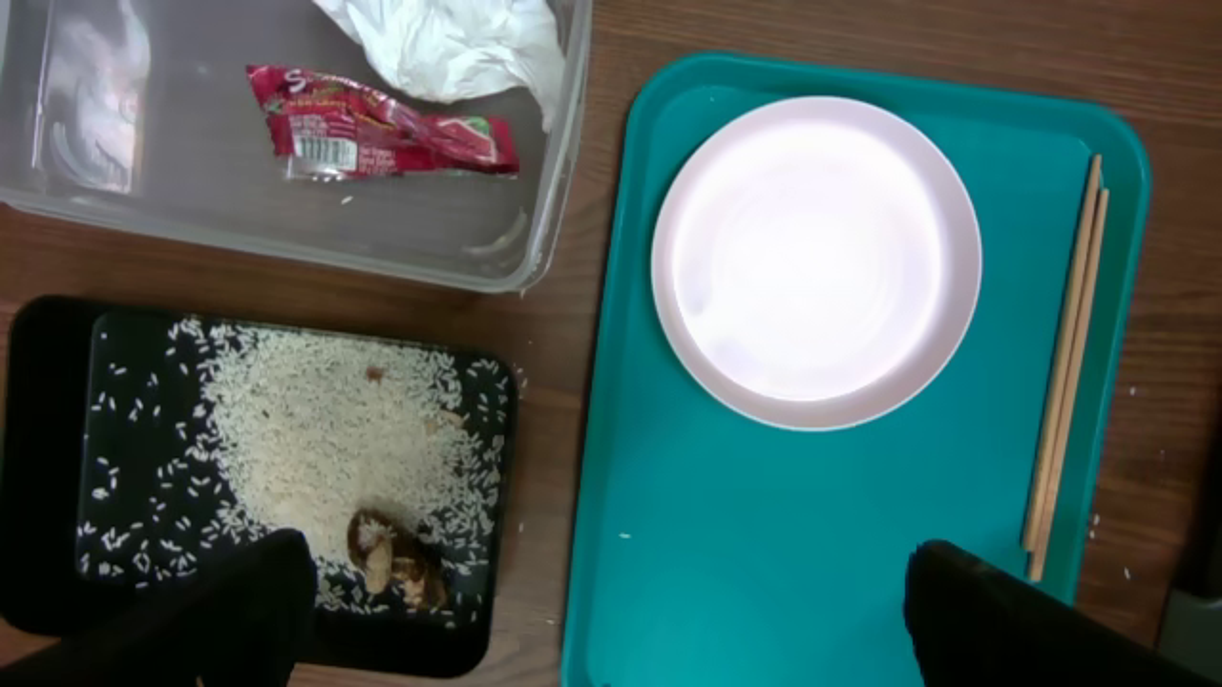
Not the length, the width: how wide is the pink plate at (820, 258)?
About 19.0cm
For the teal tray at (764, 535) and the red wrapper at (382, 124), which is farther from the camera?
The teal tray
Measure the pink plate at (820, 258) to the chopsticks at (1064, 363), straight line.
About 16.3cm
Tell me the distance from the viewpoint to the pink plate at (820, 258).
About 36.6cm
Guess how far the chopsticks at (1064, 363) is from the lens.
About 37.2cm
